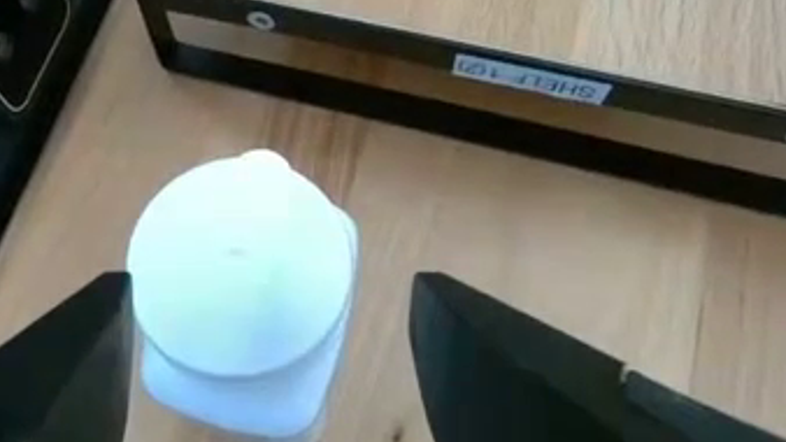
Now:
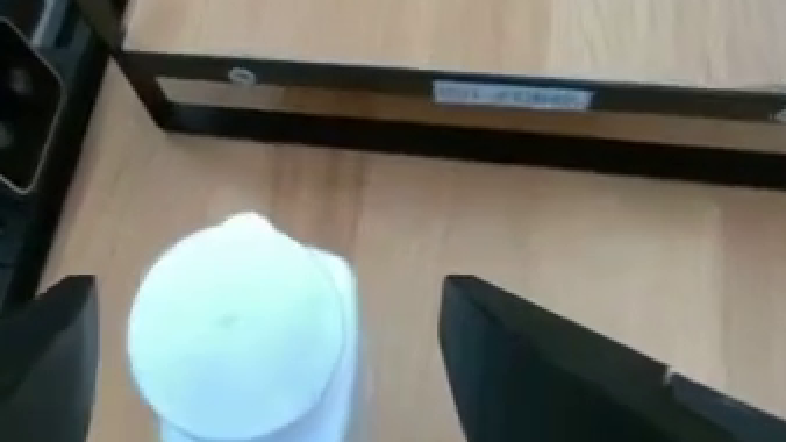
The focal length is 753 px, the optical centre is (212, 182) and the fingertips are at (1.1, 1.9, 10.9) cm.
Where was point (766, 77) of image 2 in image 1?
[784, 95]
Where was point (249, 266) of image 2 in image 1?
[263, 201]
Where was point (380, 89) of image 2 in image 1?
[397, 55]
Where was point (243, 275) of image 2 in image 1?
[255, 209]
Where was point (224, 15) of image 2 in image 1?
out of view
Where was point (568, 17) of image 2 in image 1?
[599, 9]
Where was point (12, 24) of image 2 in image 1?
out of view
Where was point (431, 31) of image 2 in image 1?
[460, 2]
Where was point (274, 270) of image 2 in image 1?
[286, 208]
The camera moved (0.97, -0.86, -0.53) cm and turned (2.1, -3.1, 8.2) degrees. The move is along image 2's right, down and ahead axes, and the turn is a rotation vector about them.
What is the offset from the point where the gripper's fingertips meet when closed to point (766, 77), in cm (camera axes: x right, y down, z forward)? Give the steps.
Same point in image 1: (784, 95)
Lens distortion: small
Corrected for the turn = (784, 95) rotated by (-2.1, 3.1, -8.2) degrees = (830, 33)
Shift in x = 830 - 766 = 64 px
Pixels from centre = 830 - 212 = 618 px
Depth = (focal length × move right - pixels from centre × move ahead) / shift = (753 × 0.97 - 618 × (-0.53)) / 64 = (730.41 - (-327.54)) / 64 = 1057.95 / 64 = 16.5 cm
Right of the camera ≈ 12.3 cm
Down from the camera ≈ -2.3 cm
From the fingertips = (right, down, depth) - fingertips = (12.3, -2.3, 16.5) - (1.1, 1.9, 10.9) = (11.2, -4.2, 5.6) cm
Would closing now pinch that exact spot? no
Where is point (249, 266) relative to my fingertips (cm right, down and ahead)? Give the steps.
Same point in image 1: (263, 201)
Lens distortion: small
Corrected for the turn = (263, 201) rotated by (-2.1, 3.1, -8.2) degrees = (308, 218)
Shift in x = 308 - 249 = 59 px
Pixels from centre = 308 - 212 = 96 px
Depth = (focal length × move right - pixels from centre × move ahead) / shift = (753 × 0.97 - 96 × (-0.53)) / 59 = (730.41 - (-50.88)) / 59 = 781.29 / 59 = 13.2 cm
Right of the camera = (x - centre x) × depth / focal length = (249 - 212) × 13.2 / 753 = 0.6 cm
Down from the camera = (y - centre y) × depth / focal length = (266 - 182) × 13.2 / 753 = 1.5 cm
From the fingertips = (right, down, depth) - fingertips = (0.6, 1.5, 13.2) - (1.1, 1.9, 10.9) = (-0.5, -0.4, 2.3) cm
Would closing now pinch that exact spot? no
